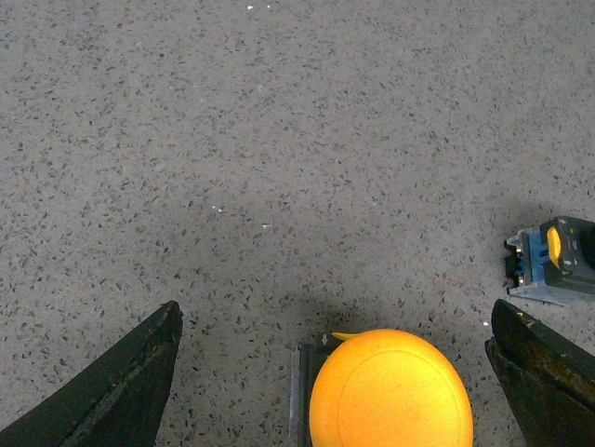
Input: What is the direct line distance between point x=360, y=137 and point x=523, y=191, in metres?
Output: Around 0.095 metres, point to point.
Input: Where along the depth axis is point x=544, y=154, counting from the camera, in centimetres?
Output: 21.5 centimetres, roughly.
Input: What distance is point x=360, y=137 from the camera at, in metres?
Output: Roughly 0.200 metres from the viewpoint.
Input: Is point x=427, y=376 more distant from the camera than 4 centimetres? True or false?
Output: True.
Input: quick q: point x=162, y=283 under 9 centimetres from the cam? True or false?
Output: False.
